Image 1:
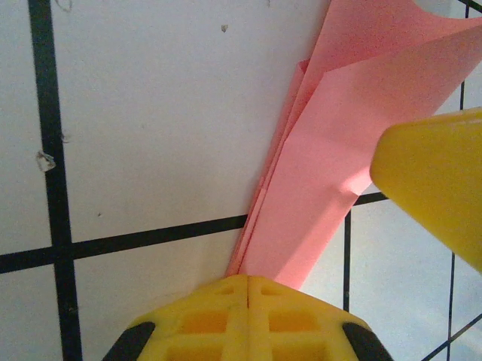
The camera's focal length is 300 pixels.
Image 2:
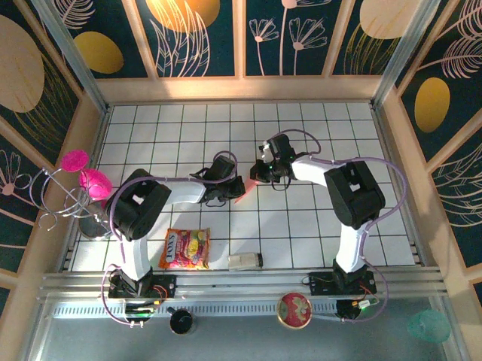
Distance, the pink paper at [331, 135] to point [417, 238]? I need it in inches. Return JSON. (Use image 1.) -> {"value_in": 3.4}
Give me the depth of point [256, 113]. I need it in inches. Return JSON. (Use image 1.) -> {"value_in": 3.7}
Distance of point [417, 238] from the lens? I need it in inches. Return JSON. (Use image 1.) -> {"value_in": 6.0}
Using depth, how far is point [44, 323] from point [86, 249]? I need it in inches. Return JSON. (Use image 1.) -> {"value_in": 0.7}
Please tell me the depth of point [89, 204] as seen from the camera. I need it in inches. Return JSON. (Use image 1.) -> {"value_in": 2.7}
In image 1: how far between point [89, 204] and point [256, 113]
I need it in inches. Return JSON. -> {"value_in": 2.1}
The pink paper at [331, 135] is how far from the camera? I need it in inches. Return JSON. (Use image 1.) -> {"value_in": 4.3}
